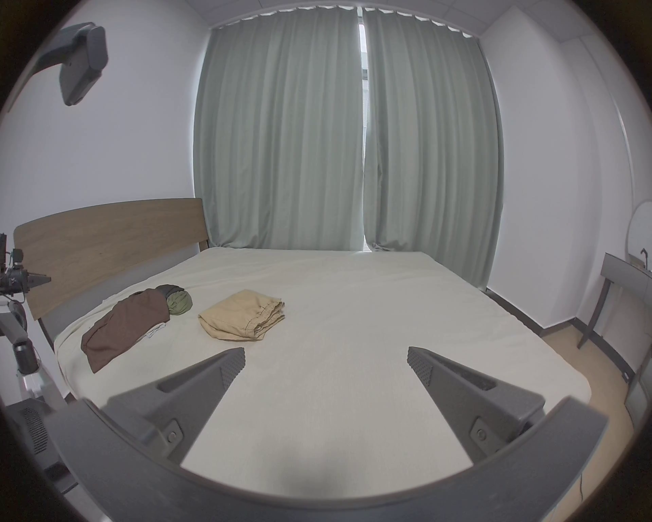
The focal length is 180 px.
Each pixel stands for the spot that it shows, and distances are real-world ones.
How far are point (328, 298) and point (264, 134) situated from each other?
1348 mm

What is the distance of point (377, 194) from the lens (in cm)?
128.6

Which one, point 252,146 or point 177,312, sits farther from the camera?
point 252,146

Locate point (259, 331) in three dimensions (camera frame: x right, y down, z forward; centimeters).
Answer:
(-19.7, 20.9, 49.1)

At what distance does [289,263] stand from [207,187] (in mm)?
1087

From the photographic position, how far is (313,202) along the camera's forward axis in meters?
1.36

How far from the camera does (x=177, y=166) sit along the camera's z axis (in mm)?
1067

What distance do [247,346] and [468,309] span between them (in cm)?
81.9

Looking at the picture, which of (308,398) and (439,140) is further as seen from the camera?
(439,140)

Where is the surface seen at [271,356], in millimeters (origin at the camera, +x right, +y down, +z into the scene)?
(-141, 247, 416)

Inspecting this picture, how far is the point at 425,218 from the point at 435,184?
0.951 ft

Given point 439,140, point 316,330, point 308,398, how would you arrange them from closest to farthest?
point 308,398 → point 316,330 → point 439,140

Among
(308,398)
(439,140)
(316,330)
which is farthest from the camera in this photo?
(439,140)

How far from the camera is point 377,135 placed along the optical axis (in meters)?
1.13

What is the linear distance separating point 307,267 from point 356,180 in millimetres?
772

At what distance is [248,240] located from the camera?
4.786 feet

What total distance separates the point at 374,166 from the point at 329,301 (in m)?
1.09

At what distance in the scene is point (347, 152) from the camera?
3.968ft

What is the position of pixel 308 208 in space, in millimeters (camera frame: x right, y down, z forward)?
(-130, -431, 1379)

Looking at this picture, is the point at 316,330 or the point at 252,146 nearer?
the point at 316,330

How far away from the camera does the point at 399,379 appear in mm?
341

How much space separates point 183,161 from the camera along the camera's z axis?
1133 mm

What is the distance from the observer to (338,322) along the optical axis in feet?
1.83
